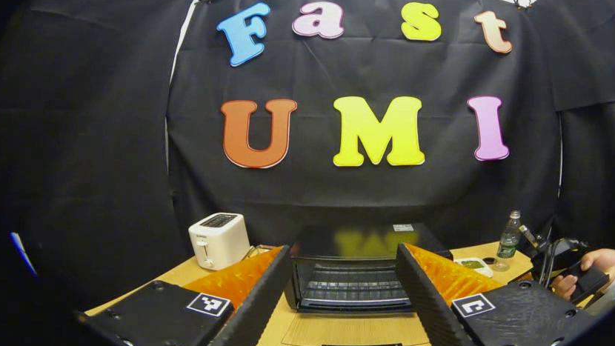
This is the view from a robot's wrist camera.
> Is the gap between the camera and the spot at (296, 301) smaller than 980 mm?
Yes.
> Is the gap between the camera and the spot at (237, 89) smaller than 400 mm?
No.
> Is the gap between the camera and the spot at (481, 195) smaller than 400 mm?
No.
> Is the gap between the camera and the spot at (277, 71) smaller than 410 mm?
No.
> Is the gap between the camera and the spot at (332, 253) smaller than 200 mm?
No.
> Is the gap between the camera and the spot at (508, 71) smaller than 280 mm?
No.
